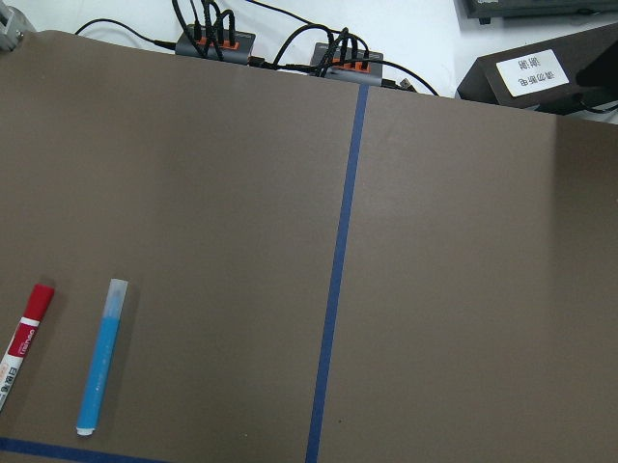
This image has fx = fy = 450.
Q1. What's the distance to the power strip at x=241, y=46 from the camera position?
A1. 57.7 centimeters or so.

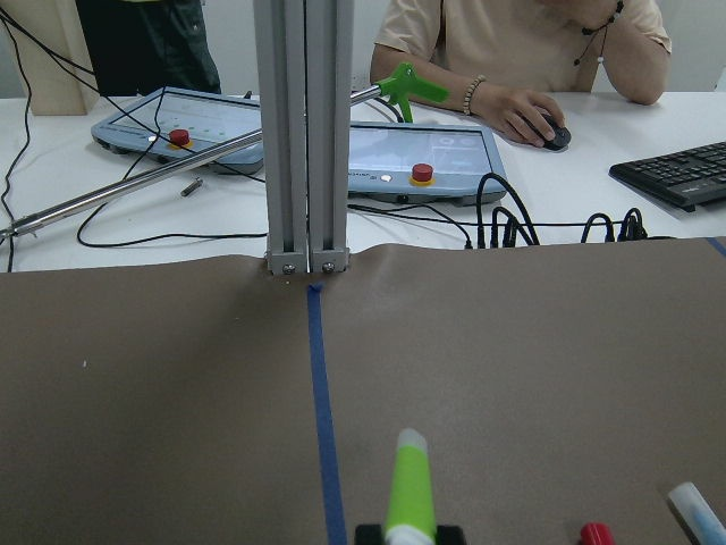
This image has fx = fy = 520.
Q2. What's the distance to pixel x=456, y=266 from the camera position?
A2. 46.9 centimeters or so.

